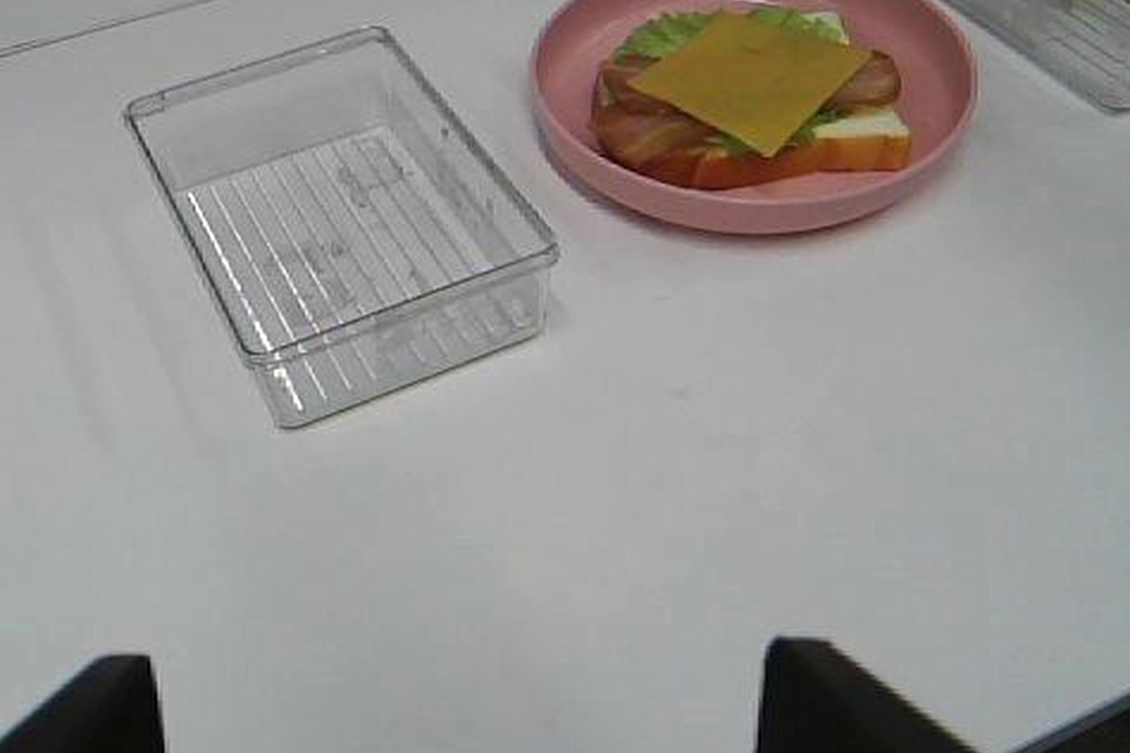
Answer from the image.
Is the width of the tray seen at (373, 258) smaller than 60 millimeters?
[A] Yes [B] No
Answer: B
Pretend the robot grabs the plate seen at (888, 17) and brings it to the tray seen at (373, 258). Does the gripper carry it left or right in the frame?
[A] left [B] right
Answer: A
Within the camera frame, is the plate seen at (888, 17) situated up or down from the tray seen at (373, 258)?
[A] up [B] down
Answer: A
